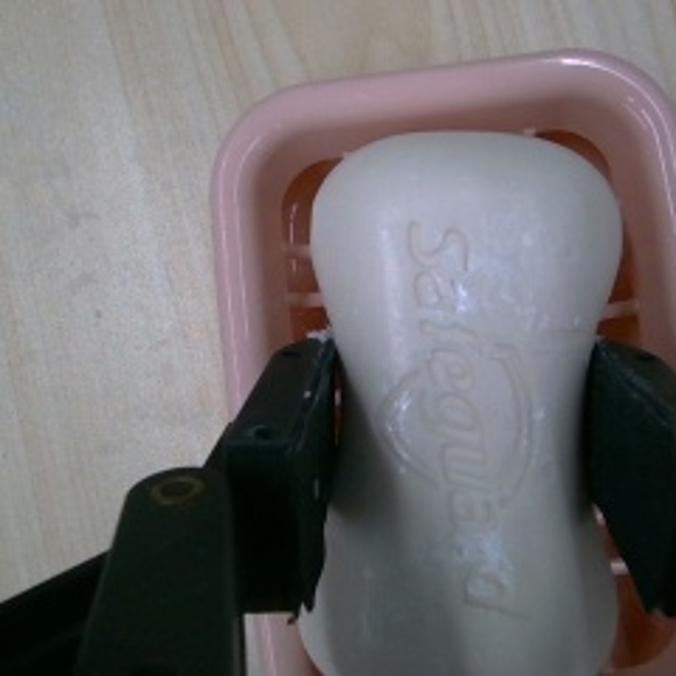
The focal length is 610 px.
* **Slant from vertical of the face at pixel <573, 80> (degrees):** 79 deg
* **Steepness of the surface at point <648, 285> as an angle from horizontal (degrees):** 64 deg
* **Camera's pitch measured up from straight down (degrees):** 8 deg
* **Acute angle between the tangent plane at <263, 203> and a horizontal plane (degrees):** 29 deg
